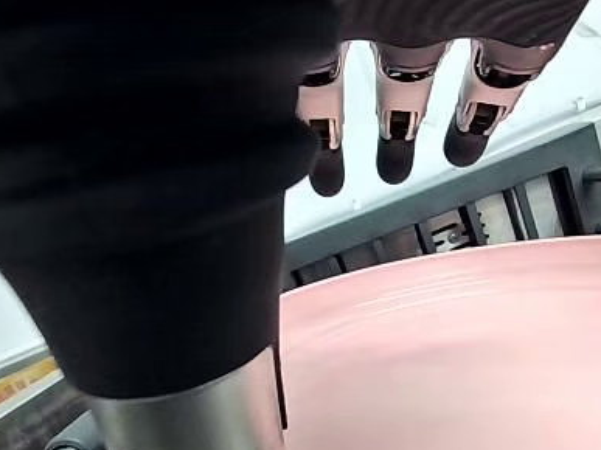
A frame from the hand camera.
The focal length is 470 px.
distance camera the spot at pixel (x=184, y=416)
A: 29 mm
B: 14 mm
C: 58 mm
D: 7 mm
C
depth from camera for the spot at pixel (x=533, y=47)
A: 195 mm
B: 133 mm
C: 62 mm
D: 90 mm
D
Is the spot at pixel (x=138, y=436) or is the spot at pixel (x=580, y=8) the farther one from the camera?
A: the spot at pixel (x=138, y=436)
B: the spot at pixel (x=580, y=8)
B
